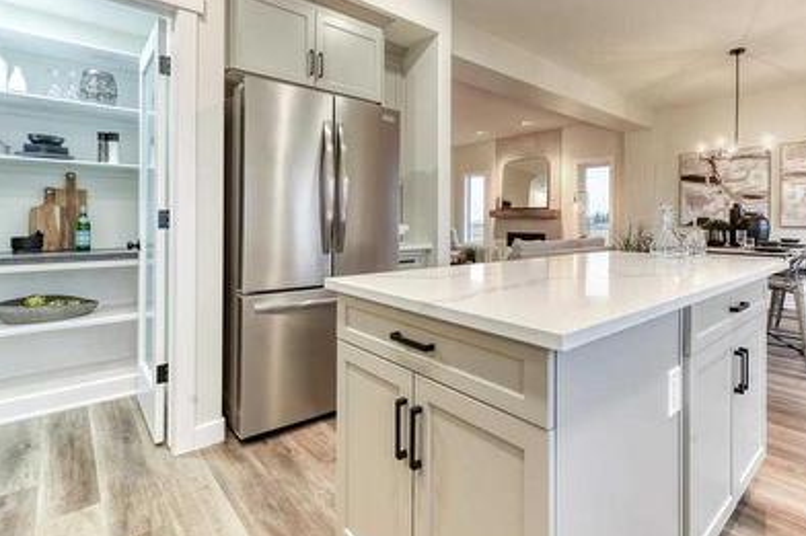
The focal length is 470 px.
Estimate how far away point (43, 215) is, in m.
2.846
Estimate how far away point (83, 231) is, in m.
2.918
